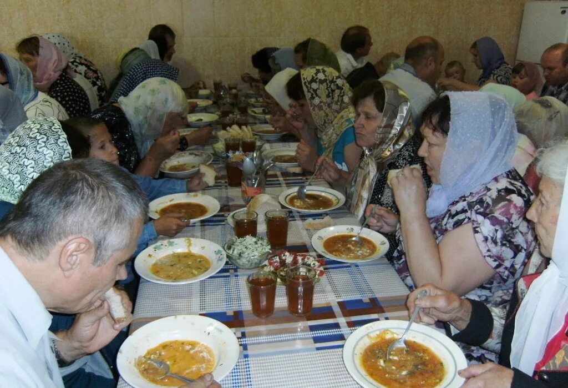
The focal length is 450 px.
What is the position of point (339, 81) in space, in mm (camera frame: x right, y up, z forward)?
(443, 899, 3588)

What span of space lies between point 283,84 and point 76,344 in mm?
3227

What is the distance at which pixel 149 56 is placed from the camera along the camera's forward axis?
5.57 m

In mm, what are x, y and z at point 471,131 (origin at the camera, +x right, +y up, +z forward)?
(768, 256, 1829)

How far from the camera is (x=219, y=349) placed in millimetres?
1340

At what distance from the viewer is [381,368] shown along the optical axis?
4.26 feet

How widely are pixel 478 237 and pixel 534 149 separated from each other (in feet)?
3.59

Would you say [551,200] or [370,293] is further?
[370,293]

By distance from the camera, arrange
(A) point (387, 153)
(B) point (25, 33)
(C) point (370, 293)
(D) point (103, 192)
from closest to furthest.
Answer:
1. (D) point (103, 192)
2. (C) point (370, 293)
3. (A) point (387, 153)
4. (B) point (25, 33)

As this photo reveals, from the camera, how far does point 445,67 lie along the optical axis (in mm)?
7105

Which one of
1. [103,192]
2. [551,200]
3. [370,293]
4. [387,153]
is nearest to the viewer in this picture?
[103,192]

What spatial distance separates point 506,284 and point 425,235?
15.5 inches

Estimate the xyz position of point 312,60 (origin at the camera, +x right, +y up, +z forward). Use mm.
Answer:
(318, 1520, 5082)

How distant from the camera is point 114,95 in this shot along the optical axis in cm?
407

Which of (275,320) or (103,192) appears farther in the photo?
(275,320)

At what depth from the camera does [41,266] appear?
1062 mm

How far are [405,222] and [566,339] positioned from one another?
723 mm

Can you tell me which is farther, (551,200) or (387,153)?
(387,153)

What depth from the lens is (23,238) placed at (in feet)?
3.43

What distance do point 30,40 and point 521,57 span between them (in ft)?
22.4

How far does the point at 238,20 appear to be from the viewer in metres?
6.60

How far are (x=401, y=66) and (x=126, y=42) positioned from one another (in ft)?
12.8

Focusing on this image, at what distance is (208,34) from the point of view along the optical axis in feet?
21.8
